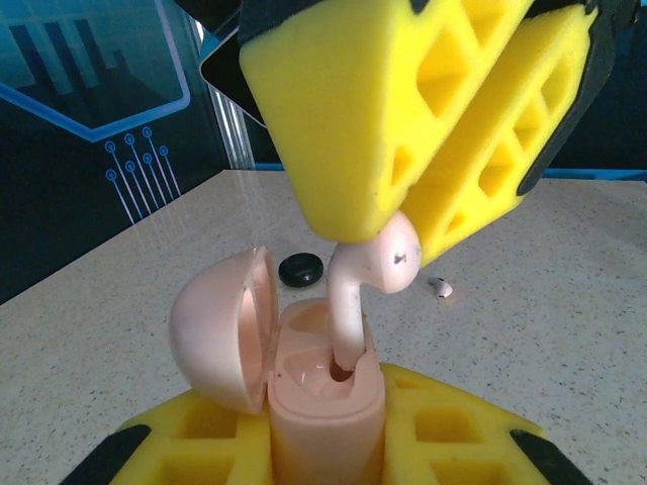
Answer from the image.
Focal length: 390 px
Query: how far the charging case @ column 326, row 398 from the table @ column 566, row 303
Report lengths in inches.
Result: ~13.5 inches
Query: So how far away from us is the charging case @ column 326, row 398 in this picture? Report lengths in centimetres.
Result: ~6.7 centimetres
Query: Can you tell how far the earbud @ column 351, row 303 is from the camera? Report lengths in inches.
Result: ~2.8 inches
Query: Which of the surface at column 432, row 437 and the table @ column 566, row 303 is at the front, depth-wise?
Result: The surface at column 432, row 437
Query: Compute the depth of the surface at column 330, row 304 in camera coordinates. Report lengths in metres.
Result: ~0.075 metres
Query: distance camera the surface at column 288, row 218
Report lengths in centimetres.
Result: ~56.9 centimetres
